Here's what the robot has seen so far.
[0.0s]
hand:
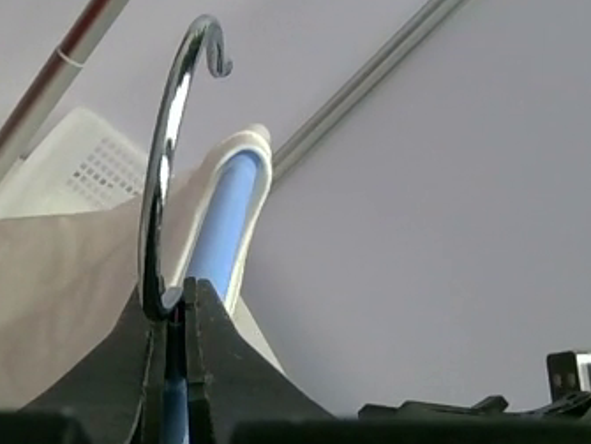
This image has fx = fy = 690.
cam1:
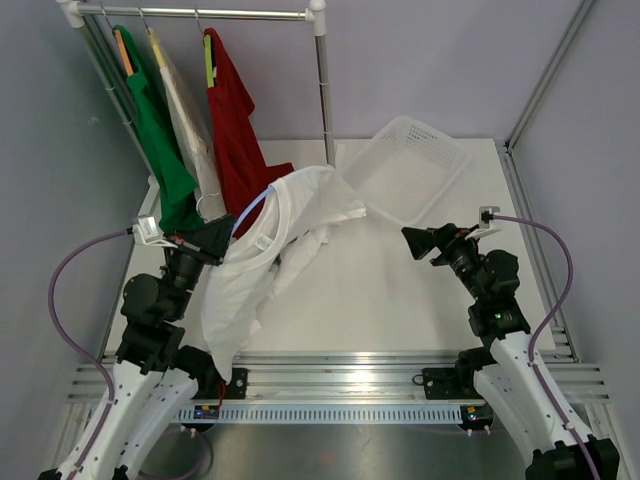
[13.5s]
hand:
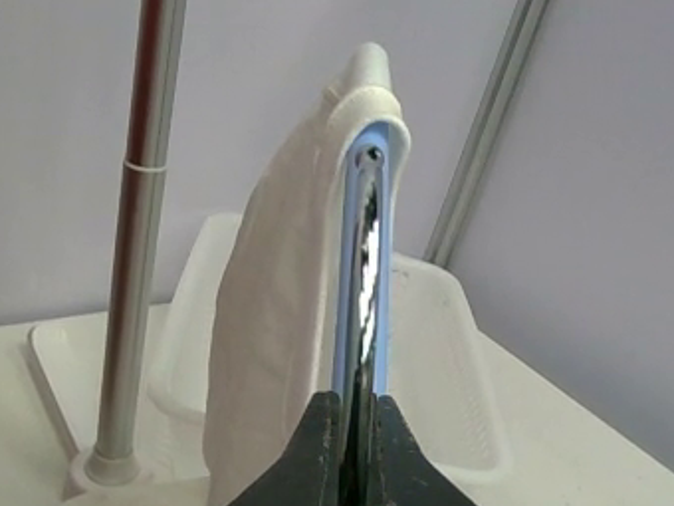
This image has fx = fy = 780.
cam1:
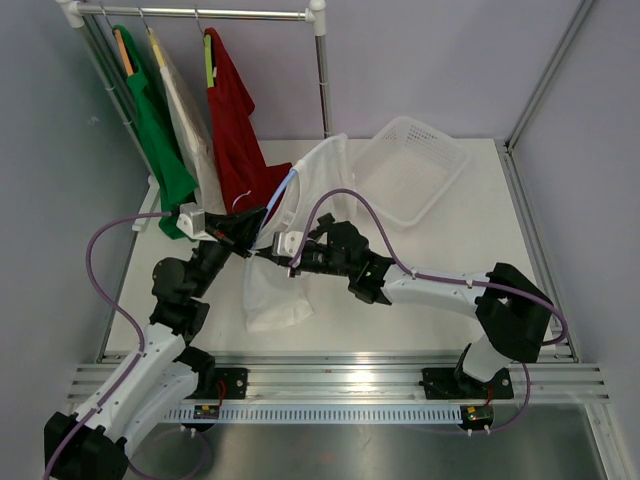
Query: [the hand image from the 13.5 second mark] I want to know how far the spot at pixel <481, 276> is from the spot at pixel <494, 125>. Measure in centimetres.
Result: 20.0
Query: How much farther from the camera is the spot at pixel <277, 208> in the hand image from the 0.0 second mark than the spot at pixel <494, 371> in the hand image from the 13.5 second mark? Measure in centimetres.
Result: 24.8
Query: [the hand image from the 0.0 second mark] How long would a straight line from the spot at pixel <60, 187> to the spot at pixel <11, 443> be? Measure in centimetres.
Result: 84.2
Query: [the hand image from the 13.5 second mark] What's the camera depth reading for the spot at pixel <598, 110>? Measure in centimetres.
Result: 91.0
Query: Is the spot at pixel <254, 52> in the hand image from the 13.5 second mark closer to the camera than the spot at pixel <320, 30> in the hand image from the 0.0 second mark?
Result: yes
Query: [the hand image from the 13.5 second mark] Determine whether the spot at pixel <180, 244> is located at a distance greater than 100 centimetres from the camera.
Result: no
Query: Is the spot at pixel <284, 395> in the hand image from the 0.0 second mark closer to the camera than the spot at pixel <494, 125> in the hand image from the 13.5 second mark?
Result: yes
